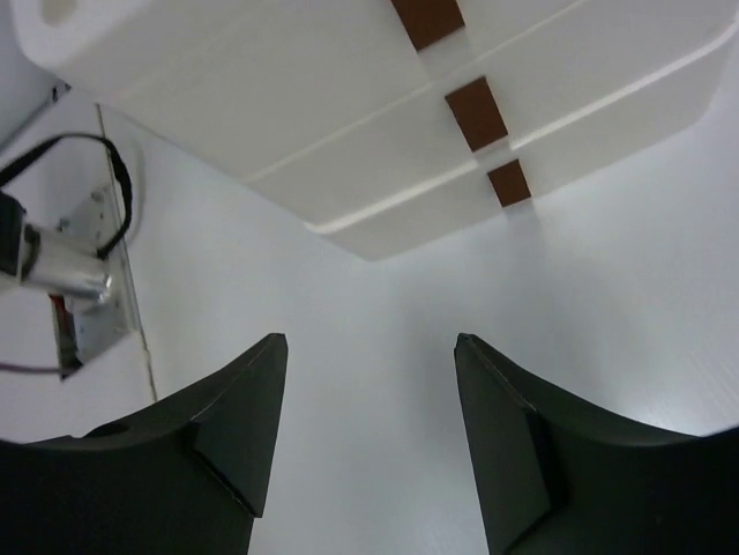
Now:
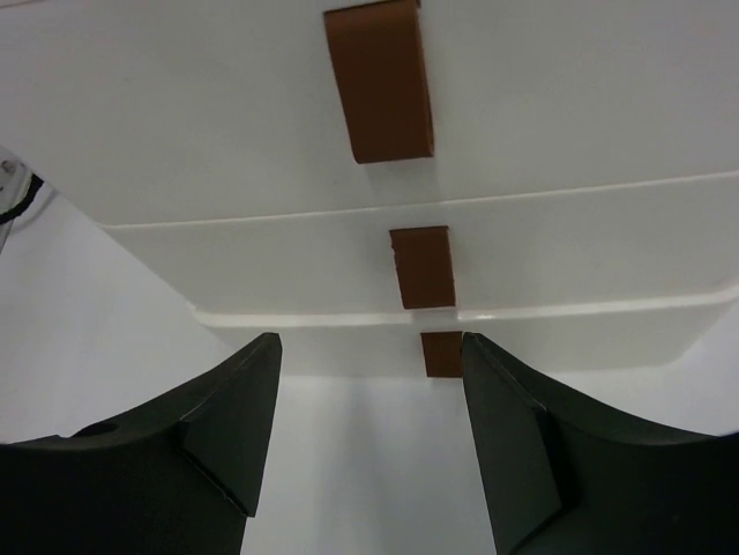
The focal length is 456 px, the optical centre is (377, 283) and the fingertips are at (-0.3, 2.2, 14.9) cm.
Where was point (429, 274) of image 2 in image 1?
[482, 118]
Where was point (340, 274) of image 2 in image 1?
[415, 148]
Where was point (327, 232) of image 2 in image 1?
[400, 118]
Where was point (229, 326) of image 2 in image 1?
[338, 229]
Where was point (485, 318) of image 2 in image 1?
[531, 140]
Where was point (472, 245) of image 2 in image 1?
[508, 82]
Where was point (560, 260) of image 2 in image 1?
[575, 67]
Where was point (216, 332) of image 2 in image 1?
[330, 238]
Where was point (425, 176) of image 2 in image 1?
[460, 43]
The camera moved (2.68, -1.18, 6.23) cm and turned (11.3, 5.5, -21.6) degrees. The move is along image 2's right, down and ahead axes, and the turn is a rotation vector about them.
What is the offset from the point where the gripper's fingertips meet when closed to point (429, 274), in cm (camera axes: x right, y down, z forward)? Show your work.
In image 1: (482, 118)
Lens distortion: small
Corrected for the turn = (482, 118) rotated by (-11.3, -5.5, 21.6) degrees = (468, 253)
Parallax in x = 468 - 429 = 39 px
Pixels from centre = 468 - 377 = 91 px
Depth = (focal length * move right - pixels from centre * move ahead) / parallax = (456 * 2.68 - 91 * 6.23) / 39 = (1222.08 - 566.93) / 39 = 655.15 / 39 = 16.8 cm
Right of the camera = (x - centre x) * depth / focal length = (429 - 377) * 16.8 / 456 = 1.9 cm
Down from the camera = (y - centre y) * depth / focal length = (274 - 283) * 16.8 / 456 = -0.3 cm
Offset = (right, down, depth) - fingertips = (1.9, -0.3, 16.8) - (-0.3, 2.2, 14.9) = (2.2, -2.5, 1.9) cm
Is that point where the fingertips would close? no
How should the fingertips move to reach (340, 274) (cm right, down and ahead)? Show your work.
In image 1: (415, 148)
Lens distortion: small
Corrected for the turn = (415, 148) rotated by (-11.3, -5.5, 21.6) degrees = (400, 254)
Parallax in x = 400 - 340 = 60 px
Pixels from centre = 400 - 377 = 23 px
Depth = (focal length * move right - pixels from centre * move ahead) / parallax = (456 * 2.68 - 23 * 6.23) / 60 = (1222.08 - 143.29) / 60 = 1078.79 / 60 = 18.0 cm
Right of the camera = (x - centre x) * depth / focal length = (340 - 377) * 18.0 / 456 = -1.5 cm
Down from the camera = (y - centre y) * depth / focal length = (274 - 283) * 18.0 / 456 = -0.4 cm
Offset = (right, down, depth) - fingertips = (-1.5, -0.4, 18.0) - (-0.3, 2.2, 14.9) = (-1.2, -2.6, 3.1) cm
Is that point where the fingertips would close? no
